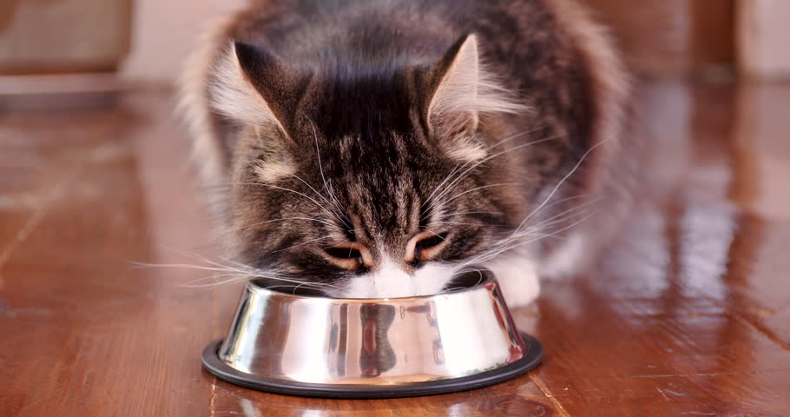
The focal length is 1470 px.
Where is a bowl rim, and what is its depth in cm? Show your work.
Pixel: (377, 301)
Edge pixels: (246, 290), (497, 285)
Span in the image = √((497 - 246)² + (290 - 285)²) = 251 px
Real span ≈ 12.6 cm
Distance from the camera = focal length × real span / span in the image = 1470 × 12.6 / 251 = 73.8 cm
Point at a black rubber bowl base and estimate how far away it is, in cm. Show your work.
Pixel: (374, 389)
Edge pixels: (210, 371), (538, 363)
Span in the image = √((538 - 210)² + (371 - 363)²) = 328 px
Real span ≈ 15.6 cm
Distance from the camera = focal length × real span / span in the image = 1470 × 15.6 / 328 = 69.9 cm
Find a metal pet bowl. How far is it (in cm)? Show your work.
Pixel: (372, 342)
Edge pixels: (206, 347), (534, 340)
Span in the image = √((534 - 206)² + (347 - 340)²) = 328 px
Real span ≈ 15.6 cm
Distance from the camera = focal length × real span / span in the image = 1470 × 15.6 / 328 = 69.9 cm
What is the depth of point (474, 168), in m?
0.77
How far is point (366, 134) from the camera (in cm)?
73.6
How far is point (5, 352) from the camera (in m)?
0.76
